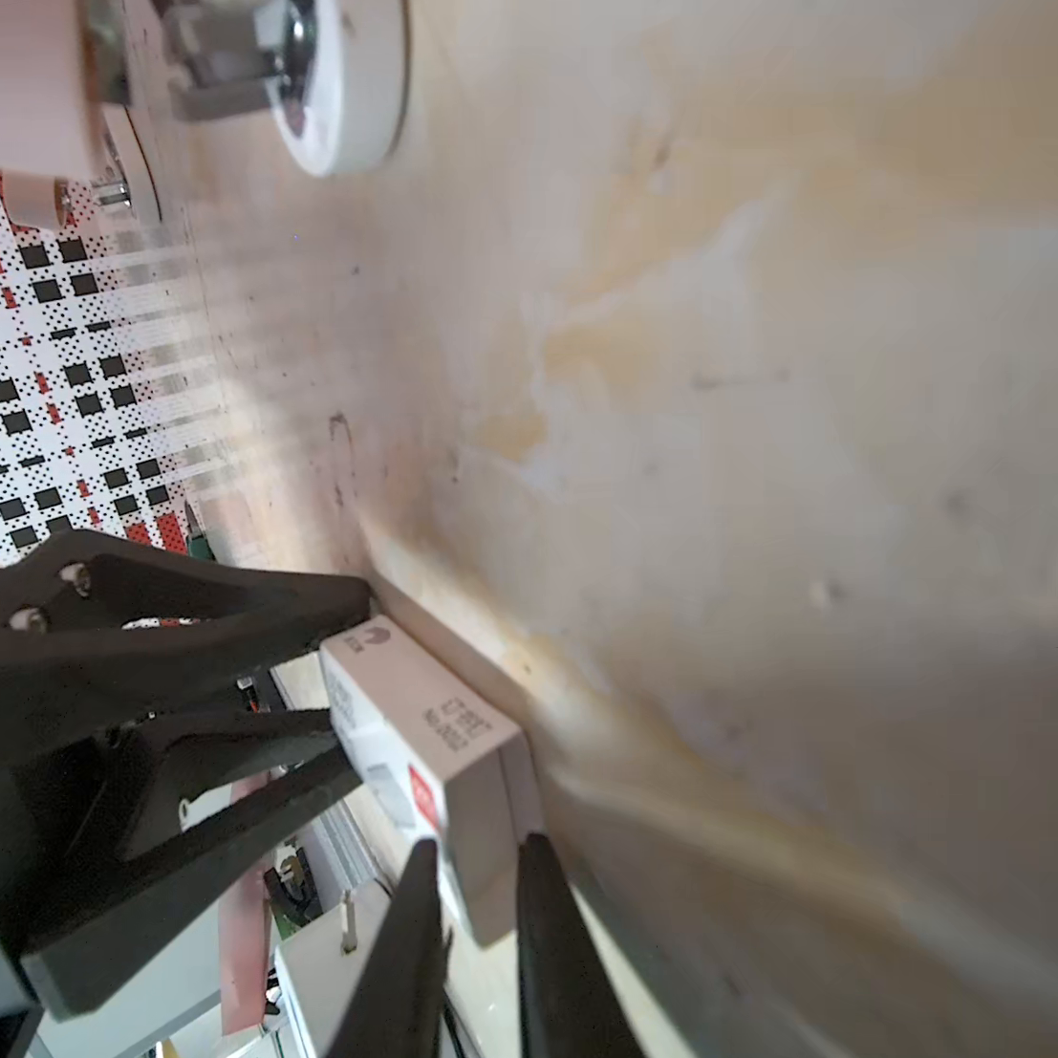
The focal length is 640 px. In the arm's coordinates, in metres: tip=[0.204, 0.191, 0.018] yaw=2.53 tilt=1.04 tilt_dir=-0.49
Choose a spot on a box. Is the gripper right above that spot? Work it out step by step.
Box: at (442, 760)
Going straight down, the gripper lands at: (470, 877)
Error right in the image ≈ -0.008 m
Error up in the image ≈ 0.016 m
Image right, in the arm's axes = (cos(yaw), sin(yaw)) = (cos(2.53), sin(2.53)) = (-0.819, 0.574)
Image up, in the arm's axes = (-sin(yaw), cos(yaw)) = (-0.574, -0.819)
Move = error right × image right + error up × image up = -0.008 × (-0.819, 0.574) + 0.016 × (-0.574, -0.819) = (-0.003, -0.018) m
Goal = tip + move = (0.204, 0.191) + (-0.003, -0.018) = (0.201, 0.173) m
Length of the move = √((-0.003)² + (-0.018)²) = 0.018 m
Lined up (within 0.02 m)? 0.018 < 0.02, so yes
